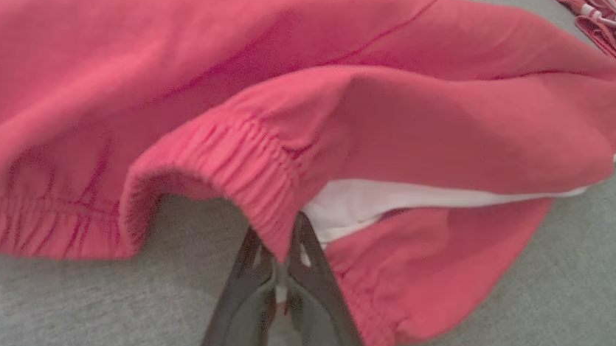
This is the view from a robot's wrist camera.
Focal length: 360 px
The range from the camera to point <65, 203> is ninety-six millimetres.
The range from the camera to point <521, 157> is one hundred twenty-two millimetres.
The segment joining point <583, 47> and point <177, 79> has a length of one hundred eighty-eight millimetres.
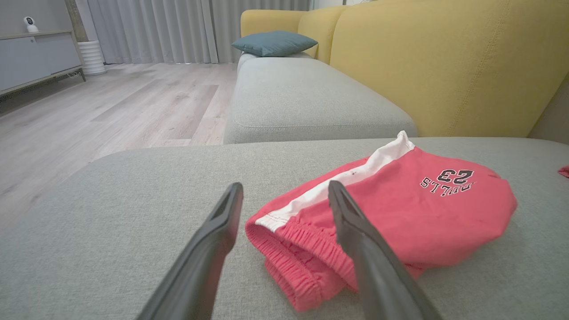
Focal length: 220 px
The range from the camera to point <373, 51> is nine hundred twenty-four millimetres.
The range from the camera to point <233, 206> is eighty-eight millimetres.
The segment joining point <216, 44> and point <83, 45> has a length of one thousand six hundred seventeen millimetres.
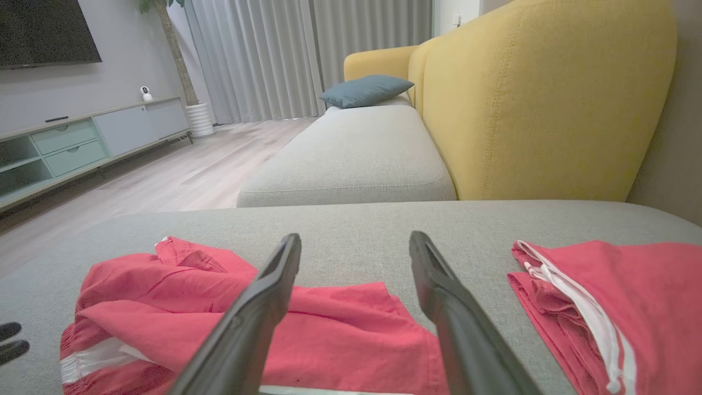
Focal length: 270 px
The range from the camera to point <169, 82> is three thousand ten millimetres.
The range from the camera to point <86, 55> is two thousand sixty-five millimetres.
The segment joining point <312, 108> and point <153, 208> has a length of two thousand seven hundred six millimetres.
